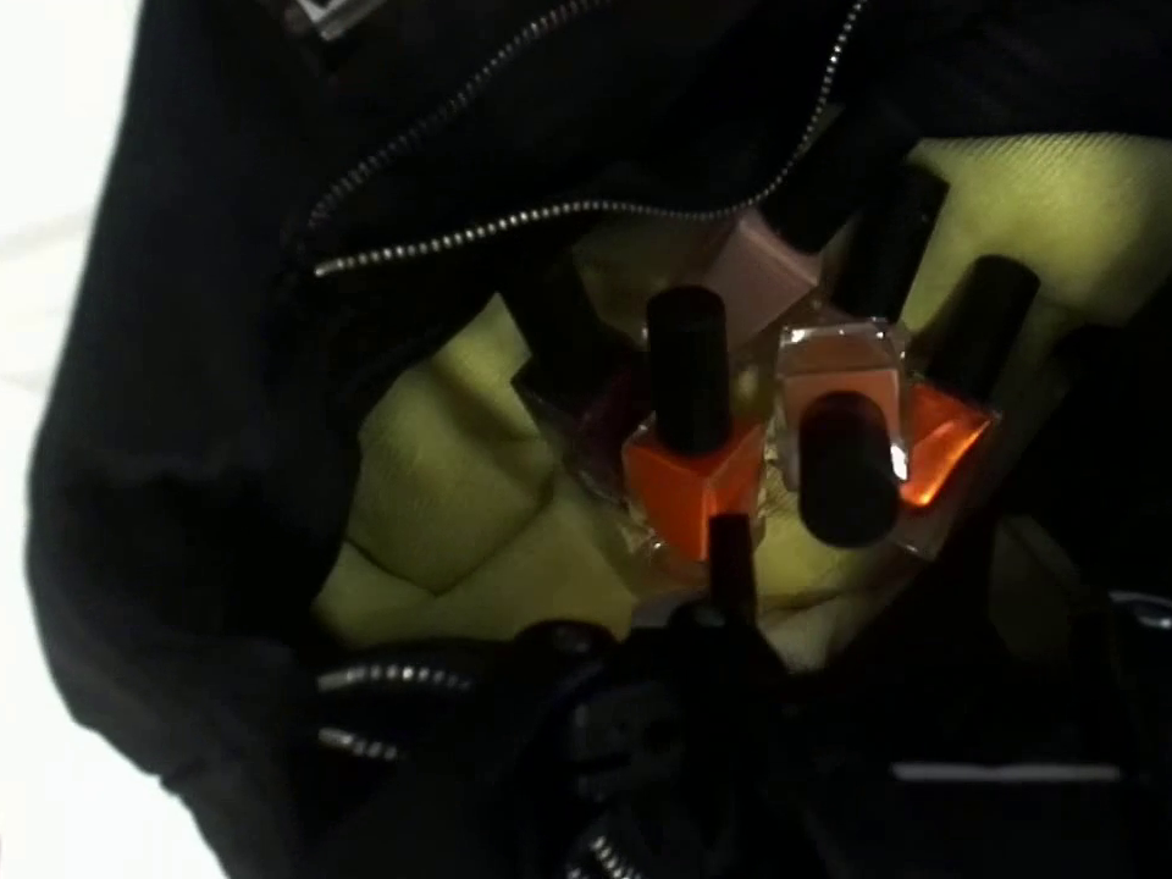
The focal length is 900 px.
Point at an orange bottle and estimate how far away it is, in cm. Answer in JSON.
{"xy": [695, 453], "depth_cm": 20.1}
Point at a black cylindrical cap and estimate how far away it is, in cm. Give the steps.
Position in the image: (896, 227)
Edge pixels: (857, 230), (921, 255)
Apparent size = sqrt((921 - 857)^2 + (255 - 230)^2) = 69 px
True size: about 1.7 cm
Depth = focal length * true size / apparent size = 900 * 1.7 / 69 = 22.2 cm
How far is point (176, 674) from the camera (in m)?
0.12
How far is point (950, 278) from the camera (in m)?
0.24
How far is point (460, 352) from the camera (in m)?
0.23
